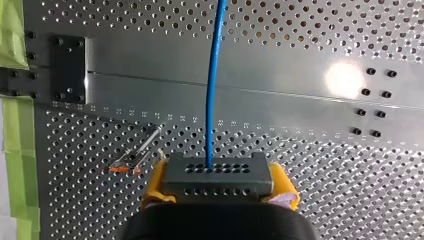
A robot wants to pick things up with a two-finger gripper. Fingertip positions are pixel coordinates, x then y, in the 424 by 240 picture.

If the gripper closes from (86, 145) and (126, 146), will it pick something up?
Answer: No

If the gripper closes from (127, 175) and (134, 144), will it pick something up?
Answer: Yes

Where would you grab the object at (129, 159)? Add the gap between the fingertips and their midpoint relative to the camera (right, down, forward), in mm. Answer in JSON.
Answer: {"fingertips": [[130, 138], [131, 182]], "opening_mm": 54, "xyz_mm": [-95, 38, 346]}

